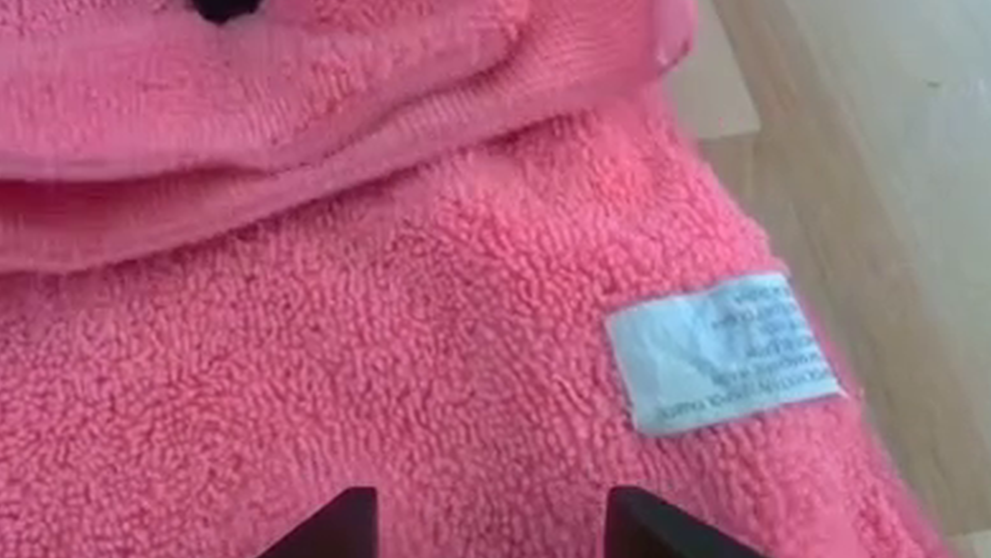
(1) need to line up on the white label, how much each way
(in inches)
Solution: 1.2in right / 0.7in up
